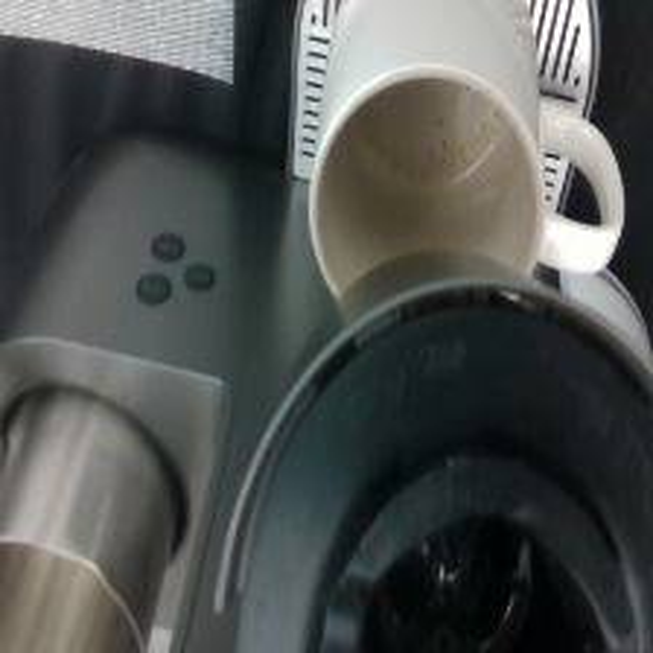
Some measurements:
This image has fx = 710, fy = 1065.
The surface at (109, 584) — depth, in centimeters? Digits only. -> 29.8
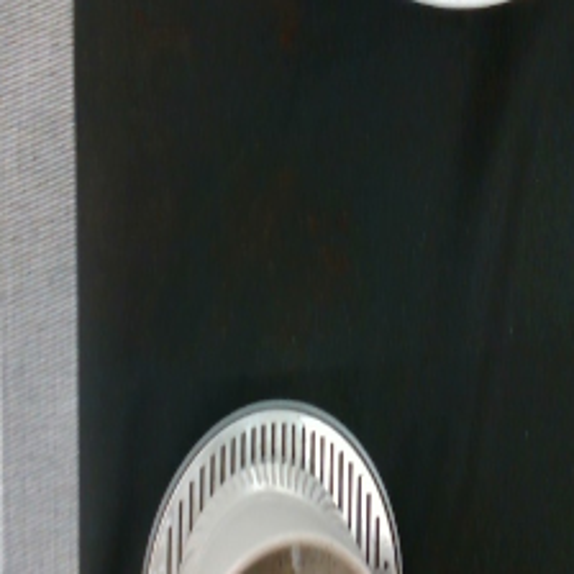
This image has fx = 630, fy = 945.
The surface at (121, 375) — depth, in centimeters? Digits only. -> 36.7
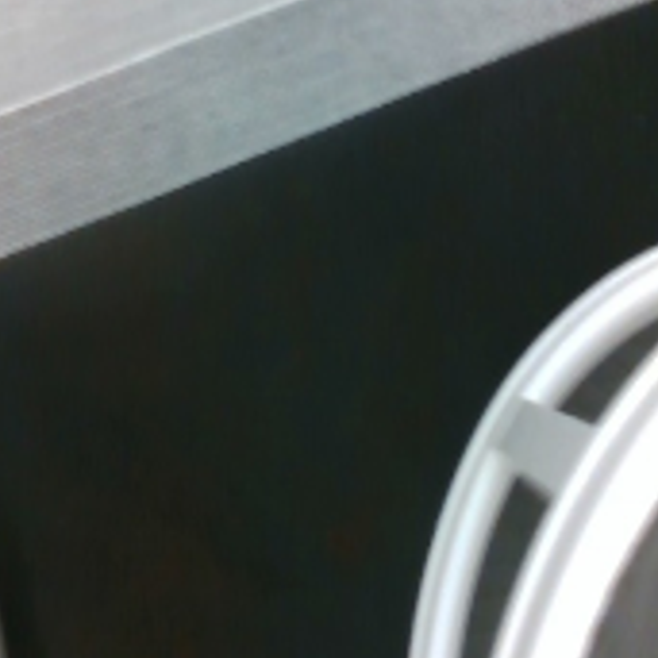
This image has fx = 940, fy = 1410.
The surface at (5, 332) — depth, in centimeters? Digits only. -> 43.0
